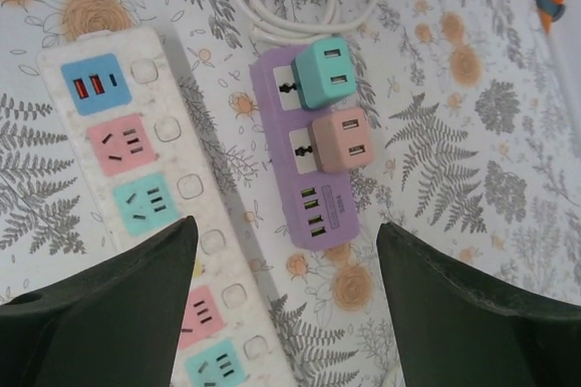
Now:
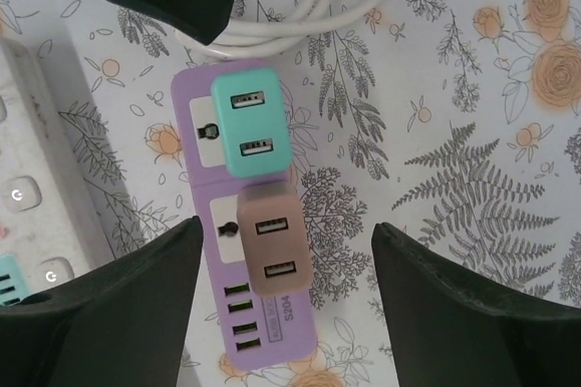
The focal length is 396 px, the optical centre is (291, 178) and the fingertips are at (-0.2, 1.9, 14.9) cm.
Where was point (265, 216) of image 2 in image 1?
[347, 118]
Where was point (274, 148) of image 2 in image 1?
[347, 81]
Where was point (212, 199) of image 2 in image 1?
[290, 130]
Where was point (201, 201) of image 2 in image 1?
[283, 133]
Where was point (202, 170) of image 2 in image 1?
[283, 113]
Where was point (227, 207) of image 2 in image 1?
[301, 135]
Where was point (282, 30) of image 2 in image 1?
[320, 28]
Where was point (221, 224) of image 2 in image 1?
[296, 147]
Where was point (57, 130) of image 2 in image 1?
[179, 92]
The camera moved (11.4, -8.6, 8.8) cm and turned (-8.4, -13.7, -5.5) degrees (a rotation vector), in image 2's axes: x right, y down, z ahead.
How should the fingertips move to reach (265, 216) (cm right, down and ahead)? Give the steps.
Same point in image 1: (347, 118)
Lens distortion: small
Corrected for the turn = (347, 118) rotated by (8.4, 13.7, 5.5) degrees = (462, 61)
Parallax in x = 462 - 265 = 197 px
Pixels from centre = 462 - 291 = 171 px
Depth = (focal length · move right - pixels from centre · move ahead) / parallax = (396 · 11.4 - 171 · 8.8) / 197 = (4514.4 - 1504.8) / 197 = 3009.6 / 197 = 15.3 cm
Right of the camera = (x - centre x) · depth / focal length = (265 - 291) · 15.3 / 396 = -1.0 cm
Down from the camera = (y - centre y) · depth / focal length = (216 - 178) · 15.3 / 396 = 1.5 cm
From the fingertips = (right, down, depth) - fingertips = (-1.0, 1.5, 15.3) - (-0.2, 1.9, 14.9) = (-0.8, -0.4, 0.4) cm
Between the fingers? maybe
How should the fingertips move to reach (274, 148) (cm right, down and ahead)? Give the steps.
Same point in image 1: (347, 81)
Lens distortion: small
Corrected for the turn = (347, 81) rotated by (8.4, 13.7, 5.5) degrees = (468, 19)
Parallax in x = 468 - 274 = 194 px
Pixels from centre = 468 - 291 = 177 px
Depth = (focal length · move right - pixels from centre · move ahead) / parallax = (396 · 11.4 - 177 · 8.8) / 194 = (4514.4 - 1557.6) / 194 = 2956.8 / 194 = 15.2 cm
Right of the camera = (x - centre x) · depth / focal length = (274 - 291) · 15.2 / 396 = -0.7 cm
Down from the camera = (y - centre y) · depth / focal length = (148 - 178) · 15.2 / 396 = -1.2 cm
From the fingertips = (right, down, depth) - fingertips = (-0.7, -1.2, 15.2) - (-0.2, 1.9, 14.9) = (-0.5, -3.1, 0.3) cm
Between the fingers? no
